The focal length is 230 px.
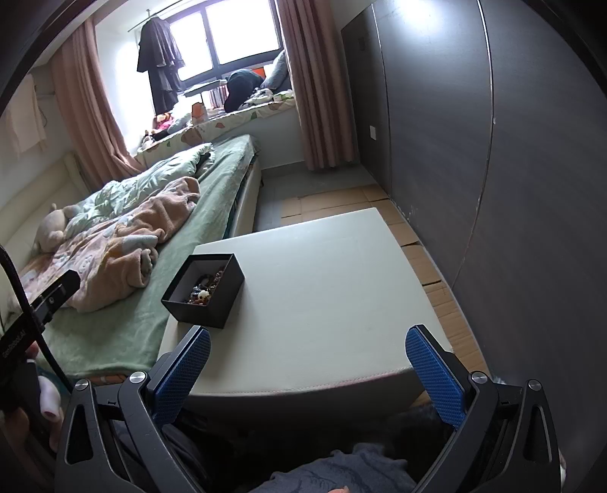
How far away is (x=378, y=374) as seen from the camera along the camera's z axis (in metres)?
0.244

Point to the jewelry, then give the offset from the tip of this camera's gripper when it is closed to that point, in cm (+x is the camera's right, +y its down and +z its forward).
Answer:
[203, 290], offset (-16.4, 1.0, 21.3)

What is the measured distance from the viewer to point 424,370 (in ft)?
0.270

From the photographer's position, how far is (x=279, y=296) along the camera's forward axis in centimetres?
37.4

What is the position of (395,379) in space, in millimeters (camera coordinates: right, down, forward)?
(107, 143, 244)

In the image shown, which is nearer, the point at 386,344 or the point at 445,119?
the point at 386,344

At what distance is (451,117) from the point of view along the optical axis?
527 millimetres

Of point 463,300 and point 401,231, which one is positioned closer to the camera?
point 463,300

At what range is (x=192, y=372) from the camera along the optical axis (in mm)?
85

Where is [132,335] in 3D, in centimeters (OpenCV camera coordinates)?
(-34.8, 14.8, 35.3)

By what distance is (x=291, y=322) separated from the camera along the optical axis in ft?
1.083

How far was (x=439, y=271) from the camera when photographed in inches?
34.21

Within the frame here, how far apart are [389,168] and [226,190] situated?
907 millimetres

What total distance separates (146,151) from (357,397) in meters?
2.306

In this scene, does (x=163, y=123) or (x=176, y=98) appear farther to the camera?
(x=163, y=123)

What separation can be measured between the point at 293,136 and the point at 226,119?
0.566 meters

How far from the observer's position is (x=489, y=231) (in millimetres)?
516

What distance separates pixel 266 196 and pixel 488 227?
4.810ft
